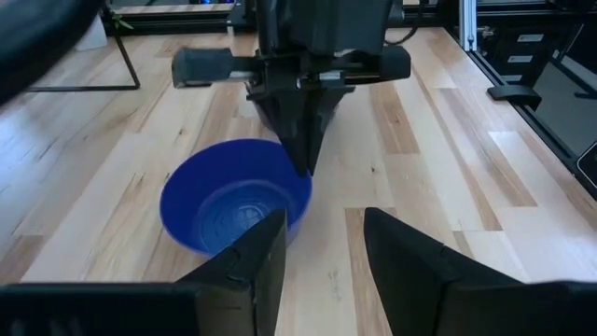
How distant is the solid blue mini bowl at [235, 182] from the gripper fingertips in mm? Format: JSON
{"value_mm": 189}
